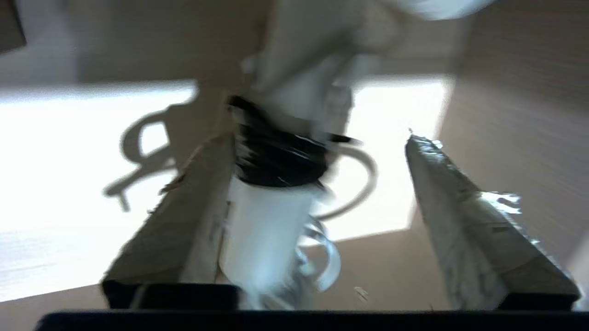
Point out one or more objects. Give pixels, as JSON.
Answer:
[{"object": "blurred white handle", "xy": [262, 230]}]

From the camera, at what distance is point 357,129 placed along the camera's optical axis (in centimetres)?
20.4

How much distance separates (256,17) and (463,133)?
15.9 centimetres

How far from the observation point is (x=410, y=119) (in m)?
0.211

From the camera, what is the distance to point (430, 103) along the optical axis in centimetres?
20.9

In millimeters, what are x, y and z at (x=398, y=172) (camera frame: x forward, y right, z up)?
(225, 77, -4)

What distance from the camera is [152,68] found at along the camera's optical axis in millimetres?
157

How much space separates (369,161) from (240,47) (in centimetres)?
11.6

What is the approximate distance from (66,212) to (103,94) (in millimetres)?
74

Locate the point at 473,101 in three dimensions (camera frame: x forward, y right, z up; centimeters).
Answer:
(20.1, 12.0, 4.5)

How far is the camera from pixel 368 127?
0.205m

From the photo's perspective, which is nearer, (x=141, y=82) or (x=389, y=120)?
(x=141, y=82)

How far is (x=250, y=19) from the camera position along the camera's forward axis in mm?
154

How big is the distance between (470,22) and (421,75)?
4.2 cm

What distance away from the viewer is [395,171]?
223 mm

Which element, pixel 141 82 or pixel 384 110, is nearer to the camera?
pixel 141 82

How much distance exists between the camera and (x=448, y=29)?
0.187 metres
